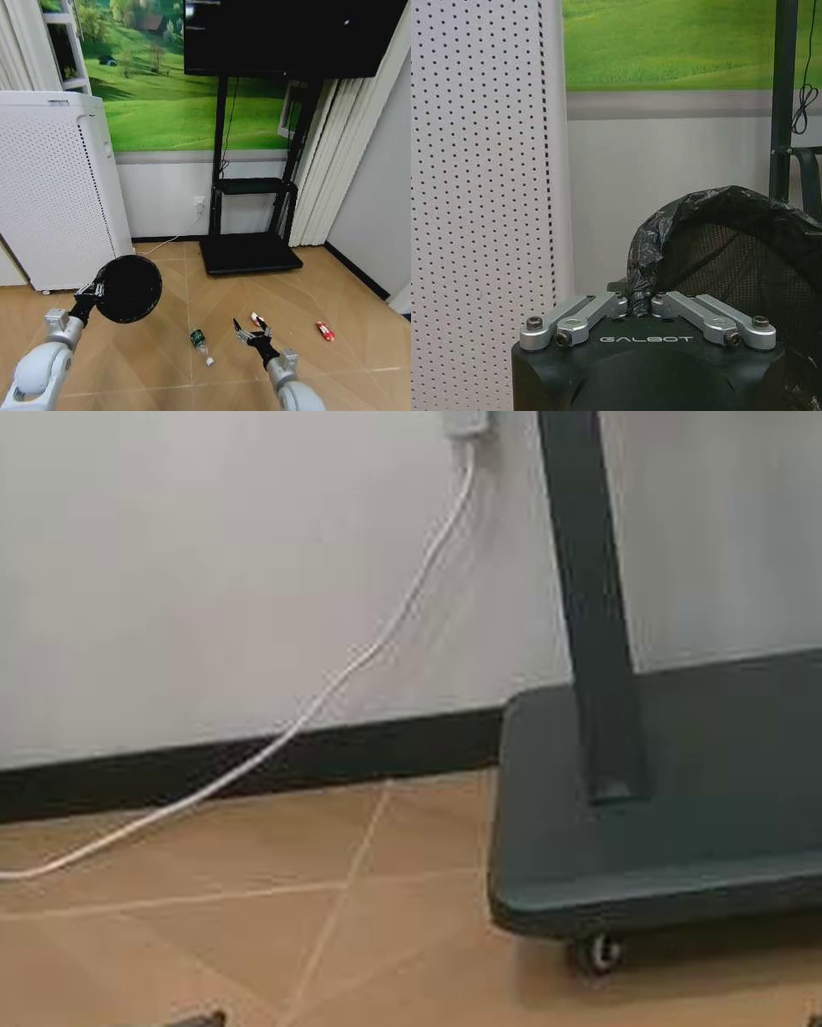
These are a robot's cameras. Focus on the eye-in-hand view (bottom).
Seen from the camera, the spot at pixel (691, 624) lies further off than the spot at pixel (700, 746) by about twenty-three centimetres.
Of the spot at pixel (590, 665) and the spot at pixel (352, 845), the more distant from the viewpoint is the spot at pixel (352, 845).
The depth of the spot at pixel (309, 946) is ninety-one centimetres.
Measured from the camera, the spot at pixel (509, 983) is eighty centimetres away.
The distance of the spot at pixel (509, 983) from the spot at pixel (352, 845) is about thirty-one centimetres.
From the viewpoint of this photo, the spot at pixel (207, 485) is one hundred seventeen centimetres away.
